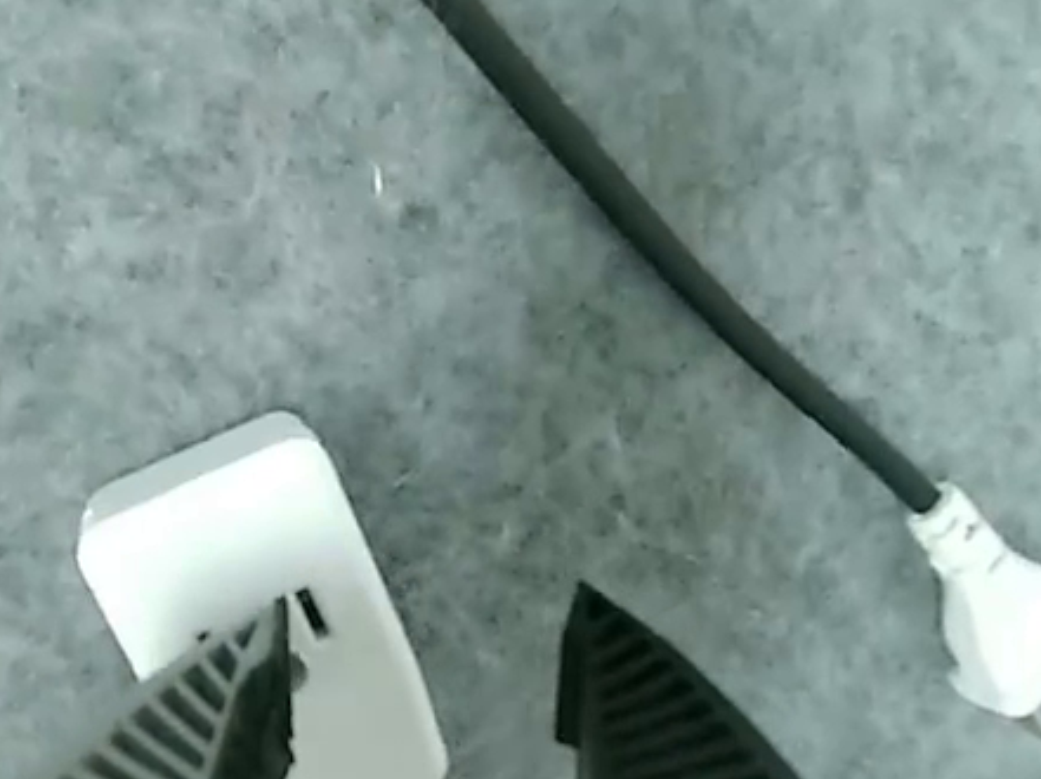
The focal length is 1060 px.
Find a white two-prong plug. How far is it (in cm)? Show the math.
Pixel: (1020, 631)
Edge pixels: (954, 658), (1034, 562)
Apparent size = √((1034 - 954)² + (658 - 562)²) = 125 px
True size ≈ 2.0 cm
Distance = focal length · true size / apparent size = 1060 · 2.0 / 125 = 17.0 cm
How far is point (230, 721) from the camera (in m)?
0.100
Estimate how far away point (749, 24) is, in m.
0.144
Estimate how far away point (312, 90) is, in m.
0.128
